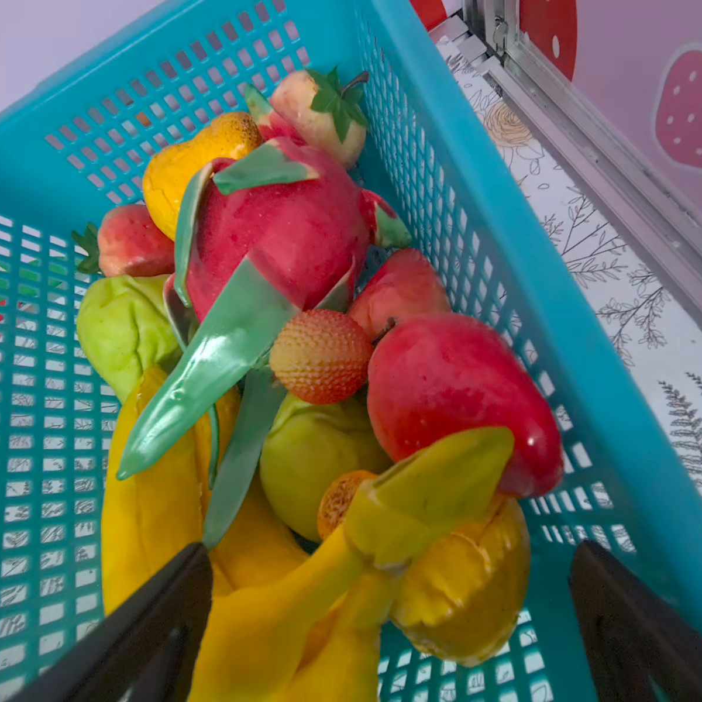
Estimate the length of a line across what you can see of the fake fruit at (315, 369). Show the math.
Physical size ~ 3.5 cm
Edges: (300, 399), (345, 314)
Size in the image = sqrt((345 - 300)**2 + (399 - 314)**2) = 96 px
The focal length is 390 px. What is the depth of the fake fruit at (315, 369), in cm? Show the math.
Depth = focal length * physical size / size in the image = 390 * 3.5 / 96 = 14.2 cm
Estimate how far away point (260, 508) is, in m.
0.17
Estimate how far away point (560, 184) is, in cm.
23.7
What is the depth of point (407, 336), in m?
0.14
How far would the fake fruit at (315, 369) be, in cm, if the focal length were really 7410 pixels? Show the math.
Depth = focal length * physical size / size in the image = 7410 * 3.5 / 96 = 270.2 cm
